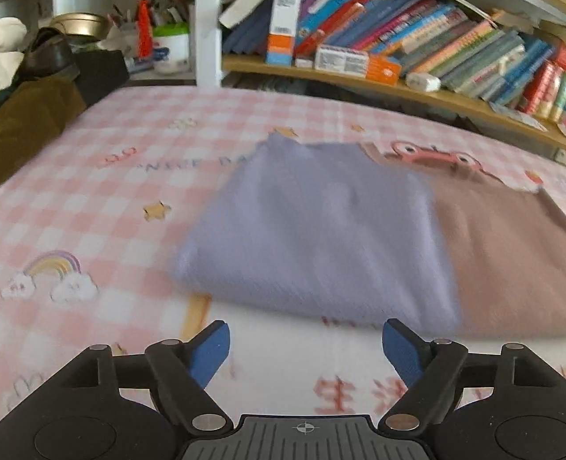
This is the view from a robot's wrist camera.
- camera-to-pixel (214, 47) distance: 49 cm
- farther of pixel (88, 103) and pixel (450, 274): Pixel (88, 103)
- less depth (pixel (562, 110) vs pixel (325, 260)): Pixel (325, 260)
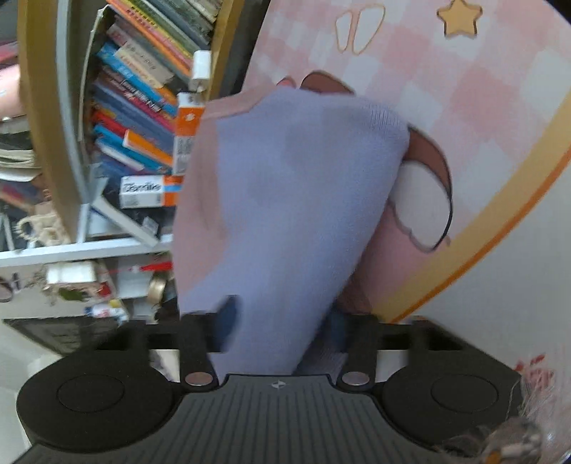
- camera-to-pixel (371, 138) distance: 12 cm
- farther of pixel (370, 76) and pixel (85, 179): Pixel (85, 179)
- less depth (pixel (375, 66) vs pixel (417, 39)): Pixel (417, 39)
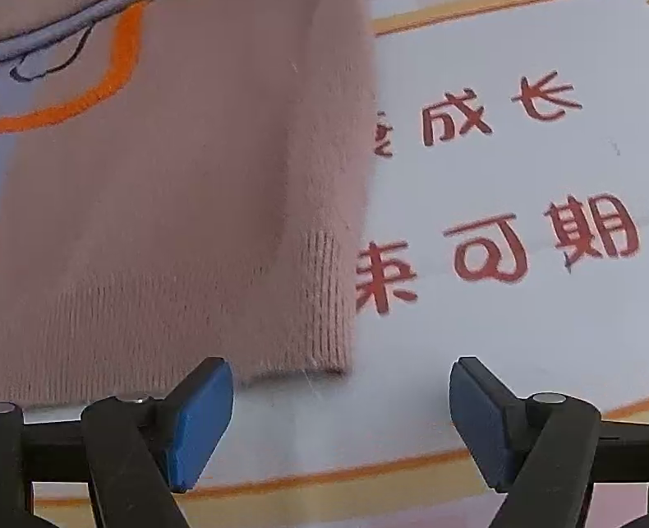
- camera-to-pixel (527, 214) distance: 20 cm
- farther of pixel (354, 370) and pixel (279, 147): Pixel (279, 147)
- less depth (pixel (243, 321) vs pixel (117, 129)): Pixel (243, 321)
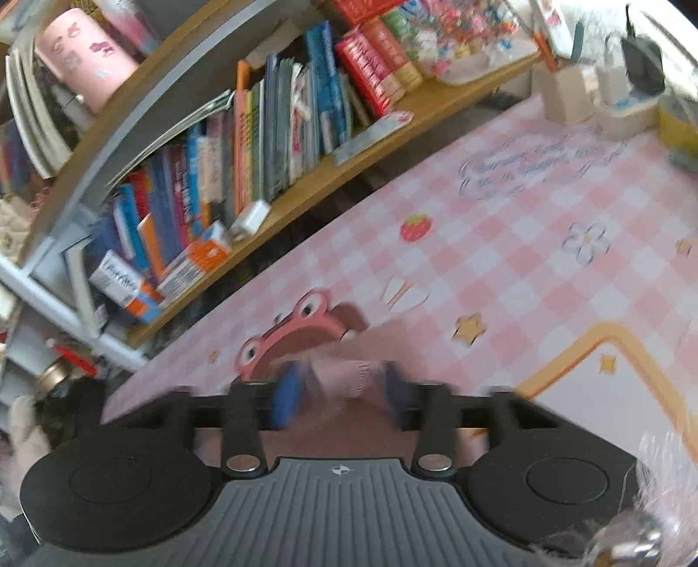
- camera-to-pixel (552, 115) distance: 29 cm
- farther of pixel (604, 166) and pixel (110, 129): Pixel (110, 129)
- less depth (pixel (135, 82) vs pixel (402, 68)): Pixel (135, 82)
